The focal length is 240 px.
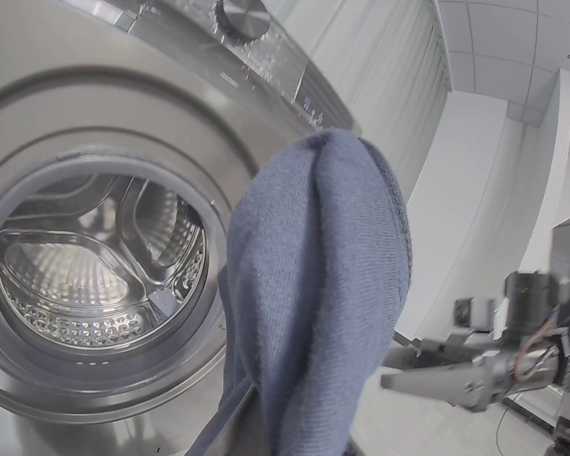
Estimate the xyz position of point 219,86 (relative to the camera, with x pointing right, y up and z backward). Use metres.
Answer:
(-0.066, 0.148, -0.222)

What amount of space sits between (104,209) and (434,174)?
2.737 metres

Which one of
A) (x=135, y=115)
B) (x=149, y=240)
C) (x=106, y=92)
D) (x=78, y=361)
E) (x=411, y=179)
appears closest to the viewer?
(x=106, y=92)

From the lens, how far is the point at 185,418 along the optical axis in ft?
1.185

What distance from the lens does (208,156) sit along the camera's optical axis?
0.834 ft

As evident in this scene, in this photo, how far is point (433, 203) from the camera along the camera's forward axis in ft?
7.270

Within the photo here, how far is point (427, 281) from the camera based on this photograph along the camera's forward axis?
2112 mm

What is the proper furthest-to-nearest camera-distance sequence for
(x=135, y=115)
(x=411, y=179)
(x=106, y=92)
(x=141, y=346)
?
(x=411, y=179) → (x=141, y=346) → (x=135, y=115) → (x=106, y=92)

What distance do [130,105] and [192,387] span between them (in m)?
0.432

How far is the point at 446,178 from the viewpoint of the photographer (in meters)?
2.187

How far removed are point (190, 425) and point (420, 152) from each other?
2.659 meters

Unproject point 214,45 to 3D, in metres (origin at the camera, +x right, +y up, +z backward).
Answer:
(-0.067, 0.182, -0.197)

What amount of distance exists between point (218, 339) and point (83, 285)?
0.347 metres

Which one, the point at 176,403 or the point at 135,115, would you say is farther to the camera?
the point at 176,403

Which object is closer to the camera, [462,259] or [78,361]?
[78,361]

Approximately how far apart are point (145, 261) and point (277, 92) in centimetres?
47.6

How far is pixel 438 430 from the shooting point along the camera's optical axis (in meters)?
0.872

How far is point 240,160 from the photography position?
0.916ft

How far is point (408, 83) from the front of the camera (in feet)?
5.141

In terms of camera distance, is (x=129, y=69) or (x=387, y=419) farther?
(x=387, y=419)

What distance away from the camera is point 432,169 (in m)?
2.274

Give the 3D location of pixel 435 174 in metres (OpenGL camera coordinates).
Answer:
(1.593, 0.590, -2.252)

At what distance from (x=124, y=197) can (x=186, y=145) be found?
30.6 centimetres
